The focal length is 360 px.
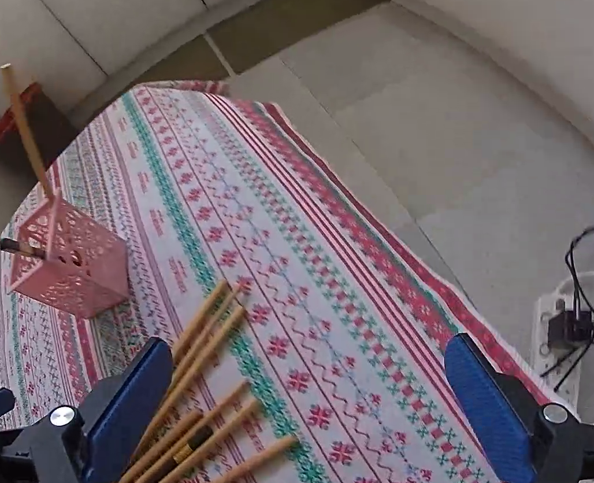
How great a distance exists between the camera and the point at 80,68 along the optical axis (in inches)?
36.56

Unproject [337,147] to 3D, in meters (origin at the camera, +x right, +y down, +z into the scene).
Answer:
(0.075, -0.175, 0.644)

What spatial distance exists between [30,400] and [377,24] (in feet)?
3.379

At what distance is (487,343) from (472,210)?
1.145 feet

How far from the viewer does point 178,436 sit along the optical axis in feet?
0.772

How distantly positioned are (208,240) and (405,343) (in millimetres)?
185

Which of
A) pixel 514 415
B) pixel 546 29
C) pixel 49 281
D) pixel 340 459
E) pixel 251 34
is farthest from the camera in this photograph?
pixel 251 34

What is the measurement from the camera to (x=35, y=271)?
0.752 ft

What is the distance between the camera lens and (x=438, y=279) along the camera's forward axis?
0.250 m

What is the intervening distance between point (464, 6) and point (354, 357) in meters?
0.683

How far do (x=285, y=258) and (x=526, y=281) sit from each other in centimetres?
37.4

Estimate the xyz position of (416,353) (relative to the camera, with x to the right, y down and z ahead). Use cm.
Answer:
(7.5, 7.0, 20.7)

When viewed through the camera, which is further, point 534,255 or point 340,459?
point 534,255

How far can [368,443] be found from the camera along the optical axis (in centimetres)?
19.4

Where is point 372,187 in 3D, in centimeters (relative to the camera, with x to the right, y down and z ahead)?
(12.5, -9.0, 58.1)

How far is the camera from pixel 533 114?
1.741 ft

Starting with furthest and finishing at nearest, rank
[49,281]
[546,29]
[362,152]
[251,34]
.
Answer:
[251,34]
[362,152]
[546,29]
[49,281]

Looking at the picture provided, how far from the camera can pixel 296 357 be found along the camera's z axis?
23.5 centimetres

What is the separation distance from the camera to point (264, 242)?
0.285 metres

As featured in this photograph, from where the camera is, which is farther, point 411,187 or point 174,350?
point 411,187

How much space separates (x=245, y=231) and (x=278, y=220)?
1.17 inches

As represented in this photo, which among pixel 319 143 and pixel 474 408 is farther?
pixel 319 143

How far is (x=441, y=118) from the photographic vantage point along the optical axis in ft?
1.950
